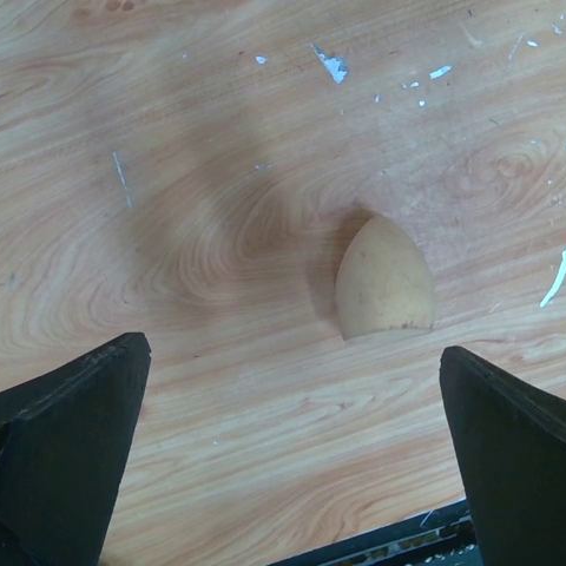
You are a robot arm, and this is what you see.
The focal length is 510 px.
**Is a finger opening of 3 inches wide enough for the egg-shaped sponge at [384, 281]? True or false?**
true

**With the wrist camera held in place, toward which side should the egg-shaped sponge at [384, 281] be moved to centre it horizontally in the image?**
left

